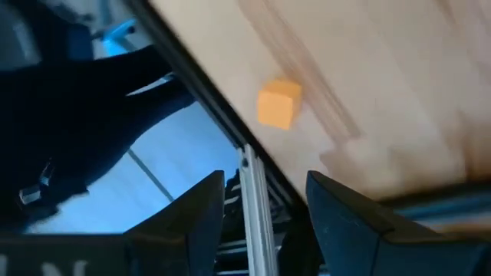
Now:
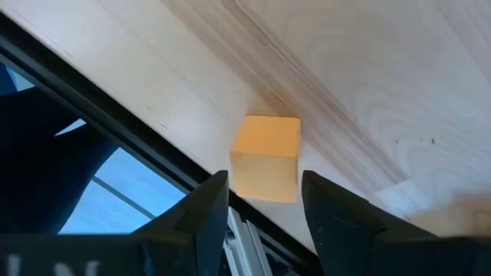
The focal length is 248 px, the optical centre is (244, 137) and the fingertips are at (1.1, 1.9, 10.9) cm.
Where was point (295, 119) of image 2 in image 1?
[300, 86]
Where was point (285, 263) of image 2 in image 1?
[280, 202]
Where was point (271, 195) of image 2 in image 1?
[276, 122]
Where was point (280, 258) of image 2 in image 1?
[276, 195]
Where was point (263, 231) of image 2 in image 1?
[268, 168]
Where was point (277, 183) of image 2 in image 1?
[281, 112]
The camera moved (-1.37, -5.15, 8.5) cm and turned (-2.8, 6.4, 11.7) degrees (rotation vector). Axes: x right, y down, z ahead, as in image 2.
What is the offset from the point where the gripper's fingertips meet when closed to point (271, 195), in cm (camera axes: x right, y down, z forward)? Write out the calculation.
Same point in image 1: (276, 122)
Lens distortion: small
Corrected for the turn = (276, 122) rotated by (2.8, -6.4, -11.7) degrees = (243, 107)
Parallax in y = 107 - 195 = -88 px
Pixels from centre = 107 - 137 = -30 px
Depth = (focal length * move down - pixels from centre * move ahead) / parallax = (248 * (-5.15) - (-30) * 8.5) / (-88) = (-1277.2 - (-255)) / (-88) = -1022.2 / (-88) = 11.6 cm
Right of the camera = (x - centre x) * depth / focal length = (271 - 244) * 11.6 / 248 = 1.3 cm
Down from the camera = (y - centre y) * depth / focal length = (195 - 137) * 11.6 / 248 = 2.7 cm
From the fingertips = (right, down, depth) - fingertips = (1.3, 2.7, 11.6) - (1.1, 1.9, 10.9) = (0.2, 0.8, 0.7) cm
Between the fingers? maybe
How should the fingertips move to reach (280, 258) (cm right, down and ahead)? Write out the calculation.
Same point in image 1: (276, 195)
Lens distortion: small
Corrected for the turn = (276, 195) rotated by (2.8, -6.4, -11.7) degrees = (258, 177)
Parallax in y = 177 - 258 = -81 px
Pixels from centre = 177 - 137 = 40 px
Depth = (focal length * move down - pixels from centre * move ahead) / parallax = (248 * (-5.15) - 40 * 8.5) / (-81) = (-1277.2 - 340) / (-81) = -1617.2 / (-81) = 20.0 cm
Right of the camera = (x - centre x) * depth / focal length = (280 - 244) * 20.0 / 248 = 2.9 cm
Down from the camera = (y - centre y) * depth / focal length = (258 - 137) * 20.0 / 248 = 9.8 cm
From the fingertips = (right, down, depth) - fingertips = (2.9, 9.8, 20.0) - (1.1, 1.9, 10.9) = (1.8, 7.9, 9.1) cm
Between the fingers? no
